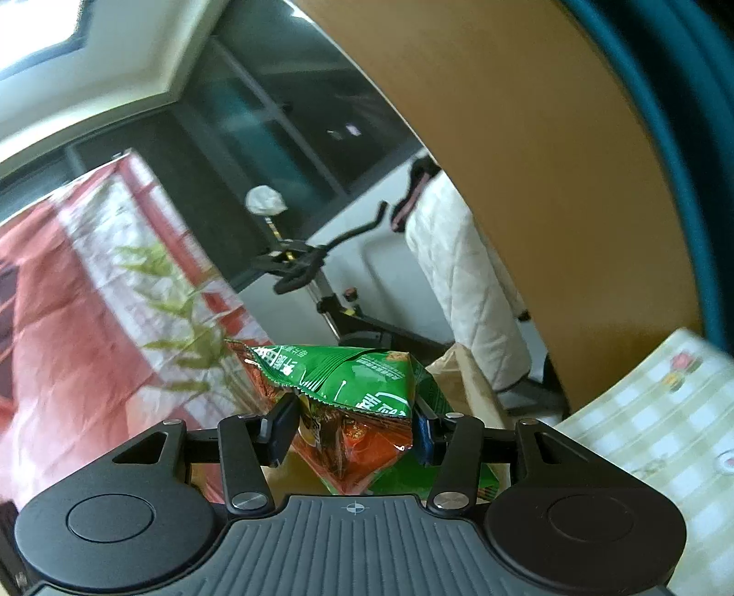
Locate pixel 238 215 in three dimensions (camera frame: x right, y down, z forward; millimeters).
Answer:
(-663, -617, 1870)

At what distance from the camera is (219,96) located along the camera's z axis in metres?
1.609

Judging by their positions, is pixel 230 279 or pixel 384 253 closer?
pixel 384 253

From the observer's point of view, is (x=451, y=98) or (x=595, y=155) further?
(x=451, y=98)

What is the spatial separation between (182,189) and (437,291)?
1602 mm

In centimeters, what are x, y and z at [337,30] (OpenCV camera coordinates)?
(-2.7, -49.8, 43.7)

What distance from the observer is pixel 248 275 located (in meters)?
1.810

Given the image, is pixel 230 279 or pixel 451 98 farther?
pixel 230 279

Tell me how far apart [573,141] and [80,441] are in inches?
52.57

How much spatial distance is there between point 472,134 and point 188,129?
201.1cm

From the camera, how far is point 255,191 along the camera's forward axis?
173.3cm

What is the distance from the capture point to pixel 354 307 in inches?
52.15

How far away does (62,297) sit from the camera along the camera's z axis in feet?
2.695

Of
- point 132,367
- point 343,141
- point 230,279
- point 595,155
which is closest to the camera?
point 595,155

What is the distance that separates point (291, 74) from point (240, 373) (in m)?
1.328

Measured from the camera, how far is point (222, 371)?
110.8 centimetres

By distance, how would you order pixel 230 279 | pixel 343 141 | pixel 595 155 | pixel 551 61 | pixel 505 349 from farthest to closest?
1. pixel 230 279
2. pixel 343 141
3. pixel 505 349
4. pixel 595 155
5. pixel 551 61

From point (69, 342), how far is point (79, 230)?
395mm

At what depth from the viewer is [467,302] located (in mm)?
759

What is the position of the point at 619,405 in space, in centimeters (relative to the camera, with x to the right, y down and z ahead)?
(36.7, 11.5, 37.0)

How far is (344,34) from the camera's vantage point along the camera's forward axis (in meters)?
0.438

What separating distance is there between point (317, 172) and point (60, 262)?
1.211 meters

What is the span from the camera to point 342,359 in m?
0.139
